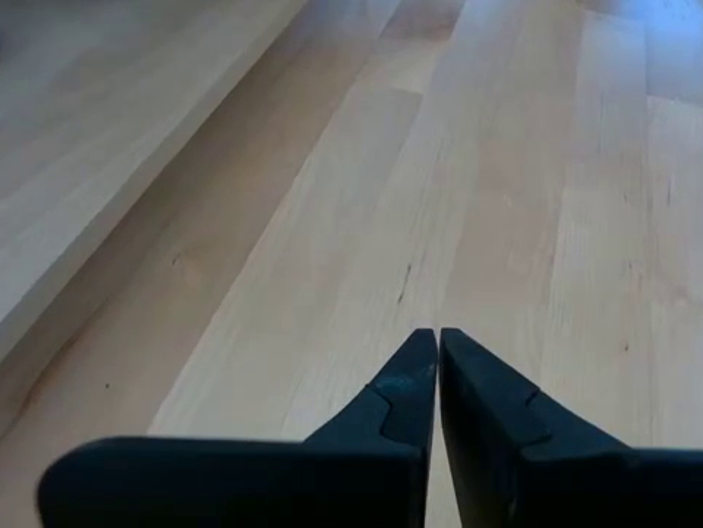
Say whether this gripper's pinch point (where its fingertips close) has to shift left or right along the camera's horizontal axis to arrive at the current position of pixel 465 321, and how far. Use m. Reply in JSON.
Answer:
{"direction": "right", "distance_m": 0.031}

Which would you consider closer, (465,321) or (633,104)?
(465,321)

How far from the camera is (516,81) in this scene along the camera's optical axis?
30.3 centimetres

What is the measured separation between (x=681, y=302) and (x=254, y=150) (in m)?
0.23

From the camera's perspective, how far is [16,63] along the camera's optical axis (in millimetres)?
231

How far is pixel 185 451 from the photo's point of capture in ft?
0.12

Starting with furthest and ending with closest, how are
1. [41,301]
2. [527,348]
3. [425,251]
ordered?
[425,251]
[527,348]
[41,301]

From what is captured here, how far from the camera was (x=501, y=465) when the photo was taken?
6.2 centimetres

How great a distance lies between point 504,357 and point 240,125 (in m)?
0.19

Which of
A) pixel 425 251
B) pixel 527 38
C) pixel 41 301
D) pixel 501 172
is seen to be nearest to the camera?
pixel 41 301

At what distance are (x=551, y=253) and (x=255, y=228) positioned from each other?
145 millimetres

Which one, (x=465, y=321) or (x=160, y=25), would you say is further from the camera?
(x=160, y=25)

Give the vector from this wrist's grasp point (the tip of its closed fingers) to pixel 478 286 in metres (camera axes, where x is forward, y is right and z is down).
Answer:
(0.107, 0.040, -0.010)

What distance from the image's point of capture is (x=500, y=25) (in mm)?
341

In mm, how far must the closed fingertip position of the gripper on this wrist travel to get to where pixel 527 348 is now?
107

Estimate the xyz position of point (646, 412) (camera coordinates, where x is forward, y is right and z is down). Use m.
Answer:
(0.180, 0.119, 0.060)

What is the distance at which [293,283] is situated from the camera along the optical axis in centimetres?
21.7

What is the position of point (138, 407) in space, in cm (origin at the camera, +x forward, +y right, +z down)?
(18.6, -8.1, 5.5)

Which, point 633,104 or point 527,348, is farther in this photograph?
point 633,104

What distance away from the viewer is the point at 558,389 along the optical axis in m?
0.19

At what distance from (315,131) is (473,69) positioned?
12.0 cm

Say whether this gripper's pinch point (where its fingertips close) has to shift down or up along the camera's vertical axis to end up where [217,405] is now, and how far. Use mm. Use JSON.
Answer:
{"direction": "down", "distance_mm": 34}

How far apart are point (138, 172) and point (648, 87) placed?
31.2 centimetres

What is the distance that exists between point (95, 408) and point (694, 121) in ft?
1.18

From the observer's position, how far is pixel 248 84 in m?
0.30

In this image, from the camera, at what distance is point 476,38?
0.33 meters

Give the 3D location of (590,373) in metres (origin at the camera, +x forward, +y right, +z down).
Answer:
(0.190, 0.100, 0.046)
